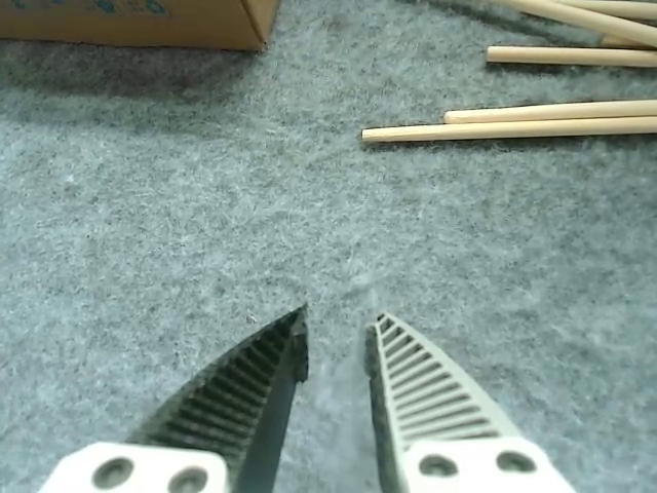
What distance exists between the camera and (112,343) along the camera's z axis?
173 mm

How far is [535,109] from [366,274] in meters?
0.084

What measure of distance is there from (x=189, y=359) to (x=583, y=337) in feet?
0.433

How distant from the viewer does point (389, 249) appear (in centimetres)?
16.5

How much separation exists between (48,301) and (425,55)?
17.7 cm

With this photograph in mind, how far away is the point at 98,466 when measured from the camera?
0.074 meters

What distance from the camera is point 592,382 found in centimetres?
14.3

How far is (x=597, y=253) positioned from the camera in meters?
0.153

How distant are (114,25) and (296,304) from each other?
0.143 meters

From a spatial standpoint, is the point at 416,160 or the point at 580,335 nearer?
the point at 580,335

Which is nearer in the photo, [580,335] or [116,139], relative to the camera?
[580,335]

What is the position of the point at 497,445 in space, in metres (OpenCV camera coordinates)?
(0.025, 0.030, 0.070)

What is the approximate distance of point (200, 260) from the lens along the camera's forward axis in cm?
17.6

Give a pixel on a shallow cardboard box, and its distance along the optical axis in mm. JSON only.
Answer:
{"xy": [133, 20], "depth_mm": 192}

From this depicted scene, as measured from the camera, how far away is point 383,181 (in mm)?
172

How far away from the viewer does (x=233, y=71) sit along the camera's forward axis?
0.649ft

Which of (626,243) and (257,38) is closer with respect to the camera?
(626,243)

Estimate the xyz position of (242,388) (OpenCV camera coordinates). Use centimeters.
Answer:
(-1.8, 3.0, 9.9)
